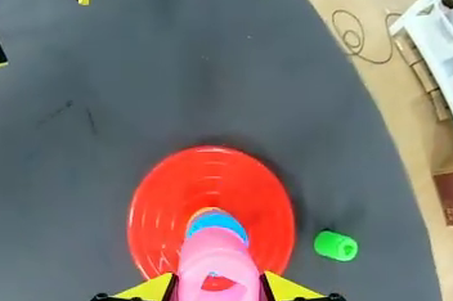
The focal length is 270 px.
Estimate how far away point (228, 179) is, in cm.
26.4
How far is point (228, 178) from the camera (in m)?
0.264
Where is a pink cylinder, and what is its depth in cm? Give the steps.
Pixel: (215, 251)
Edge pixels: (179, 279), (259, 279)
Span in the image = 259 - 179 = 80 px
Physical span ≈ 3.3 cm
Distance = focal length · physical span / span in the image = 270 · 3.3 / 80 = 11.1 cm
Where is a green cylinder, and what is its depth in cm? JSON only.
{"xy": [333, 245], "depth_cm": 25.1}
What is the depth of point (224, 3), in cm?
30.3
